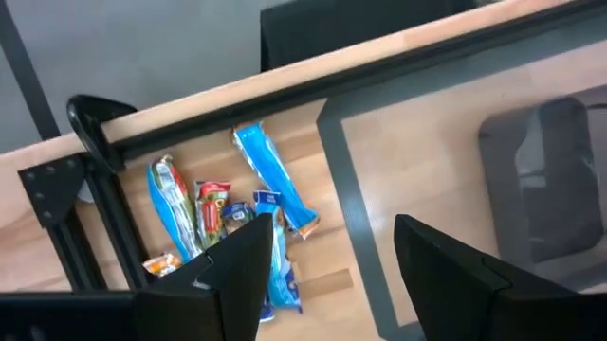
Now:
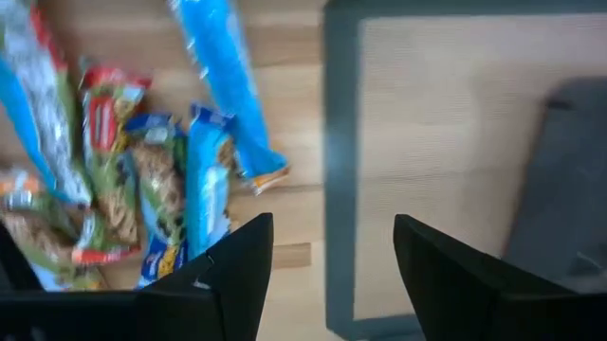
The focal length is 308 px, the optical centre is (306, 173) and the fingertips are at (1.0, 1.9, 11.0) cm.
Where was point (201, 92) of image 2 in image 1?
[258, 184]
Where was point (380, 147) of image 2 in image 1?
[375, 191]
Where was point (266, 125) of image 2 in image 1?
[300, 195]
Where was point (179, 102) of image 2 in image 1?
[248, 194]
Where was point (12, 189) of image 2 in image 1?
[165, 266]
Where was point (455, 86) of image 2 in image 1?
[414, 141]
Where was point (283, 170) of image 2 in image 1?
[316, 220]
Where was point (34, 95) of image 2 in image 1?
[173, 208]
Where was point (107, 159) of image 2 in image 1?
[214, 236]
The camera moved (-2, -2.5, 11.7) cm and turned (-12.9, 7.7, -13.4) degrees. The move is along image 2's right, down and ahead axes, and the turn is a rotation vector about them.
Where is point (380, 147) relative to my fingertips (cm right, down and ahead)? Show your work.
Match in image 1: (375, 191)
Lens distortion: small
Without the rotation = (375, 191) rotated by (12.9, -7.7, 13.4) degrees = (335, 133)
Parallax in x = 335 - 380 = -45 px
Pixels from centre = 335 - 306 = 29 px
Depth = (focal length × move right - pixels from centre × move ahead) / parallax = (308 × (-2) - 29 × 11.7) / (-45) = (-616 - 339.3) / (-45) = -955.3 / (-45) = 21.2 cm
Right of the camera = (x - centre x) × depth / focal length = (380 - 306) × 21.2 / 308 = 5.1 cm
Down from the camera = (y - centre y) × depth / focal length = (147 - 173) × 21.2 / 308 = -1.8 cm
From the fingertips = (right, down, depth) - fingertips = (5.1, -1.8, 21.2) - (1.0, 1.9, 11.0) = (4.1, -3.7, 10.2) cm
Between the fingers? no
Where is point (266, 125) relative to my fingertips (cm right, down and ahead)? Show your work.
Match in image 1: (300, 195)
Lens distortion: small
Without the rotation = (300, 195) rotated by (12.9, -7.7, 13.4) degrees = (261, 119)
Parallax in y = 119 - 125 = -6 px, too small to triangulate
Depth ≈ 20.6 cm
Right of the camera = (x - centre x) × depth / focal length = (266 - 306) × 20.6 / 308 = -2.7 cm
Down from the camera = (y - centre y) × depth / focal length = (125 - 173) × 20.6 / 308 = -3.2 cm
From the fingertips = (right, down, depth) - fingertips = (-2.7, -3.2, 20.6) - (1.0, 1.9, 11.0) = (-3.7, -5.1, 9.6) cm
Between the fingers? no
